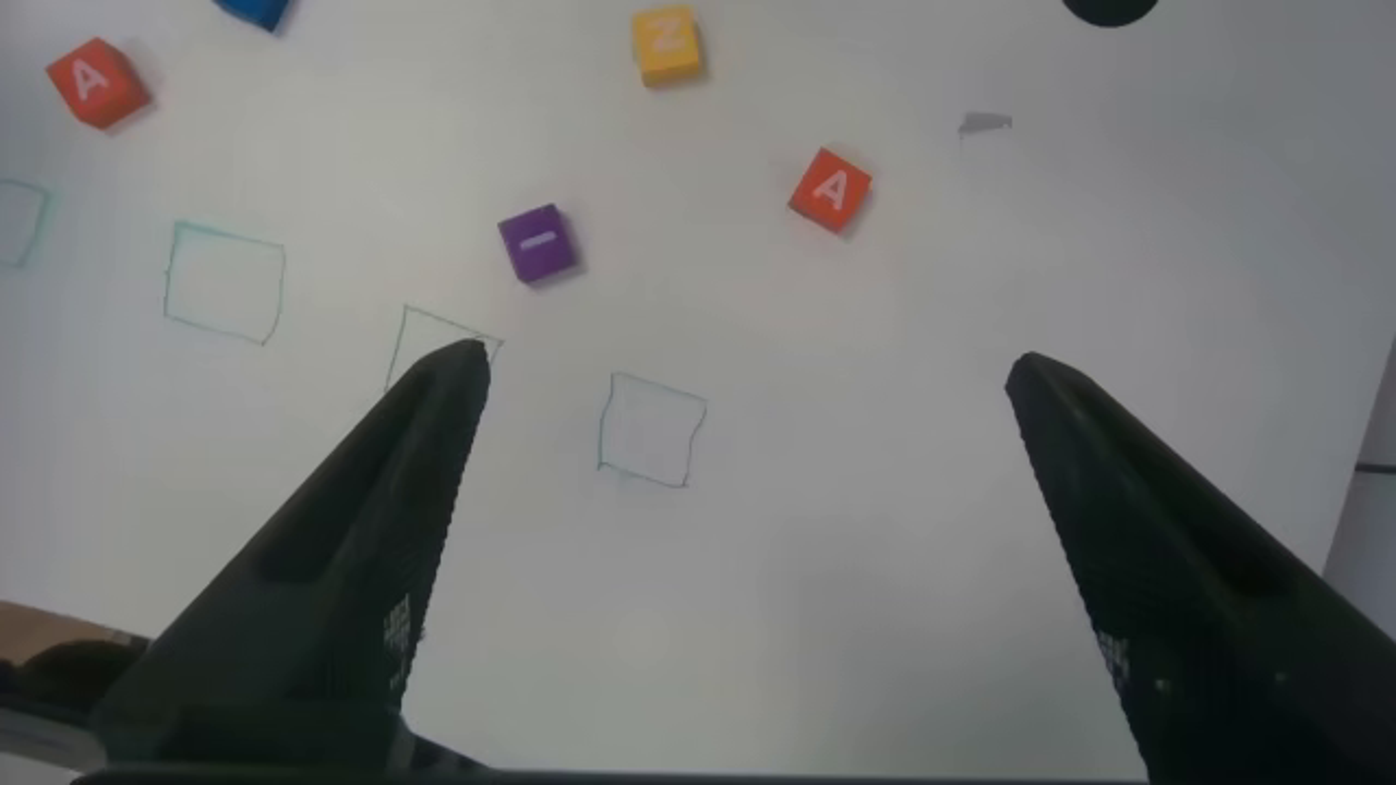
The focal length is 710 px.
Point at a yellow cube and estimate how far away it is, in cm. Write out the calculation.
Location: (662, 42)
Opposite edges: (635, 51), (697, 38)
Apparent span = sqrt((697 - 635)^2 + (51 - 38)^2) = 63 px
True span ≈ 3.1 cm
Distance = focal length * true span / apparent span = 710 * 3.1 / 63 = 34.9 cm
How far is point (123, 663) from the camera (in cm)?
36.8
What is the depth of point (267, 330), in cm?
35.8
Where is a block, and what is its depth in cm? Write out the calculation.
Location: (94, 77)
Opposite edges: (69, 103), (129, 65)
Apparent span = sqrt((129 - 69)^2 + (103 - 65)^2) = 71 px
True span ≈ 3.4 cm
Distance = focal length * true span / apparent span = 710 * 3.4 / 71 = 34.0 cm
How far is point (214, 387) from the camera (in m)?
0.358
